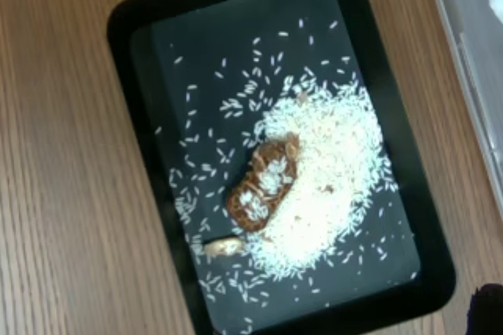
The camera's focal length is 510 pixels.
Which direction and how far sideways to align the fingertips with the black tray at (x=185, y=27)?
left by 33 millimetres
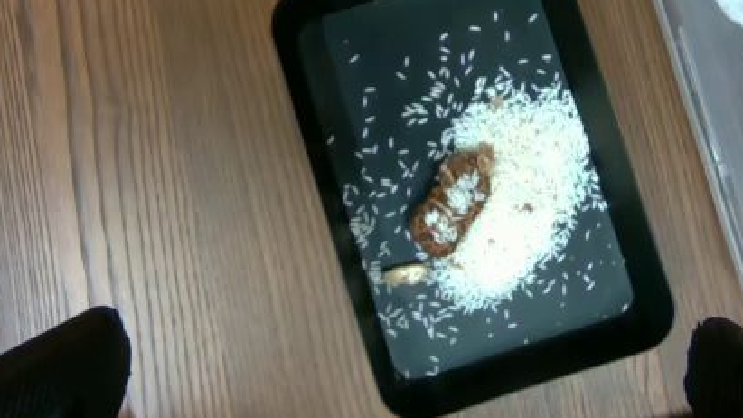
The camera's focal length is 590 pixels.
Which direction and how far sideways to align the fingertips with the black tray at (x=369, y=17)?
left by 28 millimetres
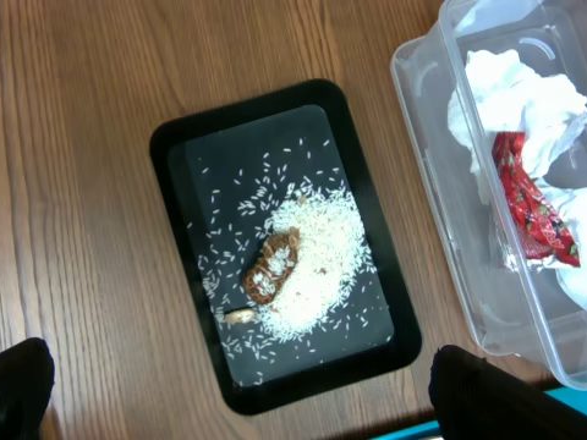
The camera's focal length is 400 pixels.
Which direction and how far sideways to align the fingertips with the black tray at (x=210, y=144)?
left by 33 millimetres
